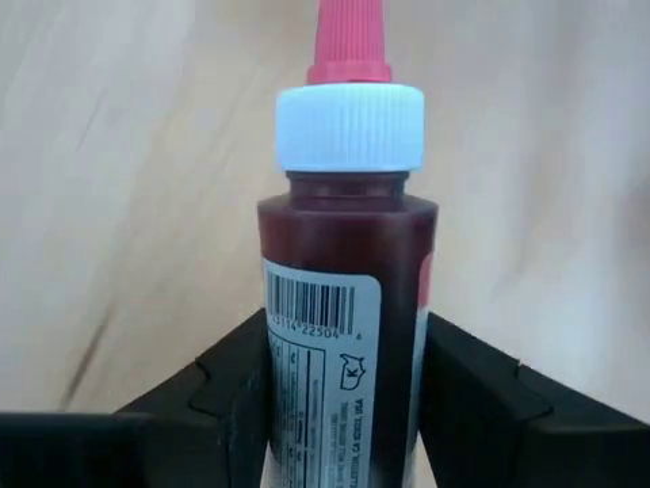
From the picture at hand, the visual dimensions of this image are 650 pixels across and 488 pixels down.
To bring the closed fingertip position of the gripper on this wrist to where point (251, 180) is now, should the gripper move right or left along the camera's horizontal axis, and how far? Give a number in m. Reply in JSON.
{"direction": "left", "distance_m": 0.027}

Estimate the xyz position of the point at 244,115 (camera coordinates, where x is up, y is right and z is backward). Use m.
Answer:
(0.047, -0.030, -0.160)

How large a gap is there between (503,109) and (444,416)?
161mm

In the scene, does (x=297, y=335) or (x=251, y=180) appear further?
(x=251, y=180)

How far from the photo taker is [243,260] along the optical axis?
150 millimetres

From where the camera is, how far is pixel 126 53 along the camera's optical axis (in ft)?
0.491

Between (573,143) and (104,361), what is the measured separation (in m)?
0.214

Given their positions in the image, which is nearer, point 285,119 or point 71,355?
point 285,119

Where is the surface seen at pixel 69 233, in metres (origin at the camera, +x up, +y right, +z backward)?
(0.003, -0.082, -0.133)

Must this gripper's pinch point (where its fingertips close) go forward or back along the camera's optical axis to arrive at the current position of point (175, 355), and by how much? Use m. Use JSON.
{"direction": "forward", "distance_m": 0.028}

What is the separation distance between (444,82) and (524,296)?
0.312ft

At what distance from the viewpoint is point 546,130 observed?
0.205 m

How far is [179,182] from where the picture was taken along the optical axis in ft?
0.485

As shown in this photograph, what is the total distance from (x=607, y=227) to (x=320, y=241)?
18.3 cm

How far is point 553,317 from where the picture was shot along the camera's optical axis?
18.8 centimetres

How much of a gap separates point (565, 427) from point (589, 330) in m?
0.166

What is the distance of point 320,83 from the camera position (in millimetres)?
79

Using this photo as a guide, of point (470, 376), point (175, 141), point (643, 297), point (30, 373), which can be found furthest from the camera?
point (643, 297)

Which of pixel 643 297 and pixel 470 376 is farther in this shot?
pixel 643 297

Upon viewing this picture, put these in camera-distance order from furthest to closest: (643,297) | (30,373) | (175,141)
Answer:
(643,297)
(175,141)
(30,373)

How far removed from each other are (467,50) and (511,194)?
2.61 inches

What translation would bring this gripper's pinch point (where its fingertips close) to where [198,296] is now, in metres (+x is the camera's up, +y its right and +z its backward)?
(0.003, -0.043, -0.033)

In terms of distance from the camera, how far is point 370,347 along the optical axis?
3.04 inches

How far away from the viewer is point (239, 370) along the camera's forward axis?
0.227 ft

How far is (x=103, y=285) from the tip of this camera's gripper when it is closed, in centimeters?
7.5

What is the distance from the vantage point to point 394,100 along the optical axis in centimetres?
7.7

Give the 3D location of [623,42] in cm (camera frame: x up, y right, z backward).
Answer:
(10.0, 14.8, -23.2)
